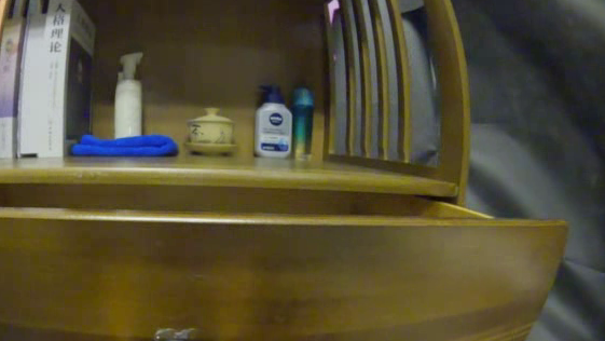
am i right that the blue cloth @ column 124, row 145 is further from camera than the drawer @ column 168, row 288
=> yes
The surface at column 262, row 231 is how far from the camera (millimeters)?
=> 127 mm
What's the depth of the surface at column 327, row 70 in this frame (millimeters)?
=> 687 mm
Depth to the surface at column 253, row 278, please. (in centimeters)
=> 12.9 cm
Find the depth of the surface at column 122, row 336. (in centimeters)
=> 11.2 cm
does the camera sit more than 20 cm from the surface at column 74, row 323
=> no
